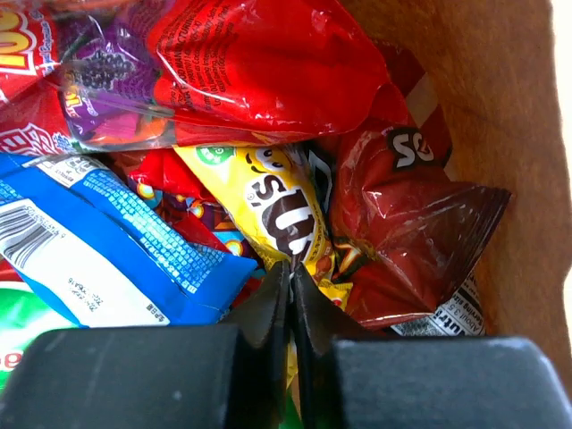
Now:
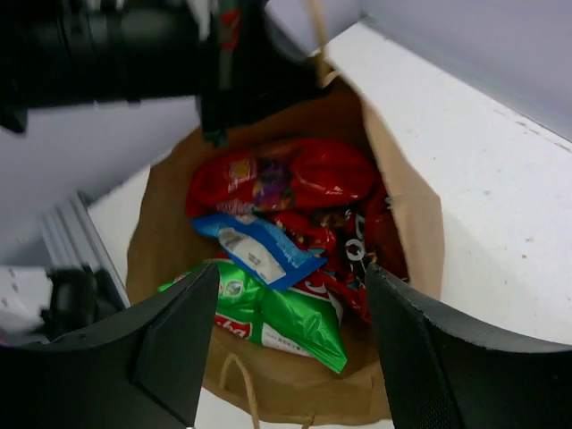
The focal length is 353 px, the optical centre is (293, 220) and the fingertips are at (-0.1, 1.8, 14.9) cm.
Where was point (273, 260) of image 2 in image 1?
[135, 295]
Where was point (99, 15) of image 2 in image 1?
out of view
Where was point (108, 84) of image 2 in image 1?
out of view
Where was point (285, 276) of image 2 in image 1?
[166, 326]
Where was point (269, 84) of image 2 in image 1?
out of view
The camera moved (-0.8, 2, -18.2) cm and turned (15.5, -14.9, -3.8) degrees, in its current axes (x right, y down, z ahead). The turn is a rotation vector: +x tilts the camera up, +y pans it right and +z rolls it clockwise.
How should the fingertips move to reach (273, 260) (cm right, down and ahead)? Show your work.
Same point in image 1: (135, 295)
Lens distortion: small
Without the rotation = (135, 295) rotated by (-15.5, 14.9, 3.8) degrees = (219, 385)
Parallax in y = 385 - 260 = 125 px
Pixels from centre = 385 - 220 = 165 px
Depth = (focal length * move down - pixels from centre * move ahead) / parallax = (353 * 2 - 165 * (-18.2)) / 125 = (706 - (-3003)) / 125 = 3709 / 125 = 29.7 cm
Right of the camera = (x - centre x) * depth / focal length = (273 - 293) * 29.7 / 353 = -1.7 cm
Down from the camera = (y - centre y) * depth / focal length = (260 - 220) * 29.7 / 353 = 3.4 cm
Offset = (right, down, depth) - fingertips = (-1.7, 3.4, 29.7) - (-0.1, 1.8, 14.9) = (-1.6, 1.6, 14.8) cm
Would the fingertips close on that exact spot? no
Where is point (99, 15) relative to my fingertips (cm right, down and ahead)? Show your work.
Same point in image 1: out of view, so can't triangulate
Estimated depth: about 16.7 cm
Right of the camera: about -9.3 cm
Down from the camera: about -9.8 cm
Offset = (right, down, depth) - fingertips = (-9.3, -9.8, 16.7) - (-0.1, 1.8, 14.9) = (-9.2, -11.6, 1.8) cm
Would the fingertips close on that exact spot? no
